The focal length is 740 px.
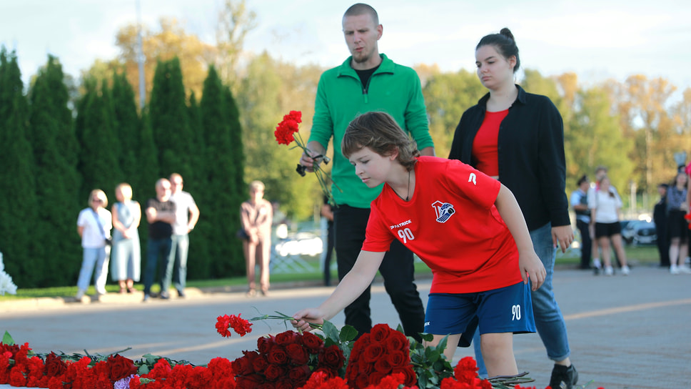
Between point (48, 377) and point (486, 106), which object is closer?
point (48, 377)

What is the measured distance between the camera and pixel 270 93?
1742 inches

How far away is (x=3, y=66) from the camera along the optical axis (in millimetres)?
15648

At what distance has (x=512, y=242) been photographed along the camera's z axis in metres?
3.57

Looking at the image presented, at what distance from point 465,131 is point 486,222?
3.71 ft

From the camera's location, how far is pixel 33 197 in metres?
15.6

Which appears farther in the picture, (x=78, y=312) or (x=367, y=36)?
(x=78, y=312)

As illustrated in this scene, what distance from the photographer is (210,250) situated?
18.0 metres

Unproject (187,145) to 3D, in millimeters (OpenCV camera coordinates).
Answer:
(-3816, -1180, 17875)

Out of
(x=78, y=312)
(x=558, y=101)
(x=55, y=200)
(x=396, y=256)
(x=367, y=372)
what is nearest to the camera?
(x=367, y=372)

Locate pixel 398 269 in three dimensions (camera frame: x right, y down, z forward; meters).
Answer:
(0.32, 0.45, 4.44)

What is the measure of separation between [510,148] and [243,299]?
28.9 ft

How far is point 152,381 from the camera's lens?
3402mm

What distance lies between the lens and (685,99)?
58.0 m

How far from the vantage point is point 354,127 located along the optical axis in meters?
3.34

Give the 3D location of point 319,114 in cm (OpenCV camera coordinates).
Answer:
(-17, -54, 495)

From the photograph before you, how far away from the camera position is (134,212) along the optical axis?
43.1ft

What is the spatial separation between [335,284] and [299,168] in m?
11.8

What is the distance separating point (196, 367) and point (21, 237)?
13.4 meters

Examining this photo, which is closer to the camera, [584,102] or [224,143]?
[224,143]

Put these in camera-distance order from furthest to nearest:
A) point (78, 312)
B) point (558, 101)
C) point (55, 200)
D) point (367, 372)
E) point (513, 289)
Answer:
1. point (558, 101)
2. point (55, 200)
3. point (78, 312)
4. point (513, 289)
5. point (367, 372)

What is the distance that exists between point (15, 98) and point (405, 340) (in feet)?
49.1

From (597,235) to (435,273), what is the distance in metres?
12.8
